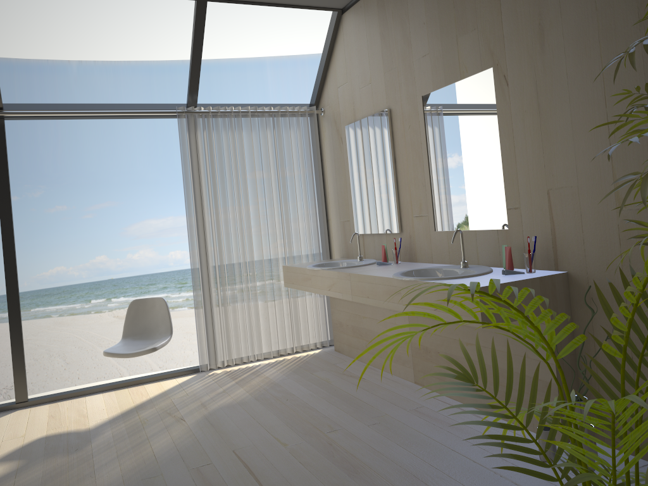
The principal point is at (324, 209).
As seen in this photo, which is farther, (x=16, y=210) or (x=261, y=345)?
(x=16, y=210)

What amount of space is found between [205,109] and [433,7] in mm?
2009

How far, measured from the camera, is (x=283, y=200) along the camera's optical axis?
4.75 metres

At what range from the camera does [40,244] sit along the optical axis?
13.2 meters

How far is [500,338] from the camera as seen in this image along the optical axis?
2.88 metres

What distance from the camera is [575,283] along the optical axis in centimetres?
259

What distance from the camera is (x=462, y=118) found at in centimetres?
322

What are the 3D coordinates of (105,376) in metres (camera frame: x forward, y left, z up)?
(13.63, 5.32, -4.06)

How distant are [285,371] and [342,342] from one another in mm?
585

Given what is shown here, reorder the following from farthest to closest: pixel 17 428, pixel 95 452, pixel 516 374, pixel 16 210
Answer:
pixel 16 210 → pixel 17 428 → pixel 95 452 → pixel 516 374

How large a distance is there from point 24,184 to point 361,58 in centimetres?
1150

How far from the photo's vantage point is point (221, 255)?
4.46 metres

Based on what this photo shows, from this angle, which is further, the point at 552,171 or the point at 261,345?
the point at 261,345

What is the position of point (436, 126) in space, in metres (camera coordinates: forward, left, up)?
(3.46, -0.69, 0.51)

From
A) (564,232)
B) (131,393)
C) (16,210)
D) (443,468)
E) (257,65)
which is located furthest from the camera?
(257,65)

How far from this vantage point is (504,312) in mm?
1132

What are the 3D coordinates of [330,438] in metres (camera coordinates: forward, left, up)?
(2.88, -0.03, -1.18)

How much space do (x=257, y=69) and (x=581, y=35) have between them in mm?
13058

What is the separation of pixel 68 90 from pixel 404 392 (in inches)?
504

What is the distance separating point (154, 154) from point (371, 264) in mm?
11449

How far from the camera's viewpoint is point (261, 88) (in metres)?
14.8

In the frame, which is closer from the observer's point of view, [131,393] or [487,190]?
[487,190]

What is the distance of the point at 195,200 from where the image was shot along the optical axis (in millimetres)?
4446
